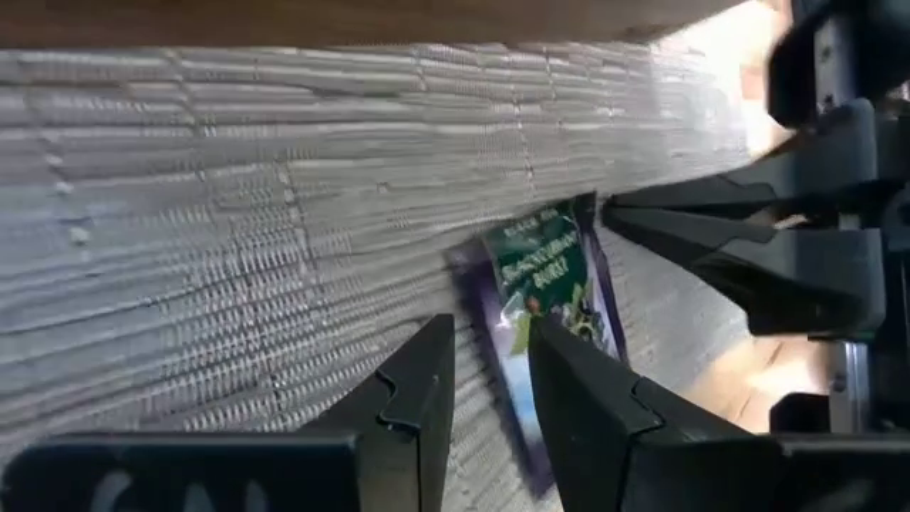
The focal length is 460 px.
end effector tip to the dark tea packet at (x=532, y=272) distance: 2.6 cm
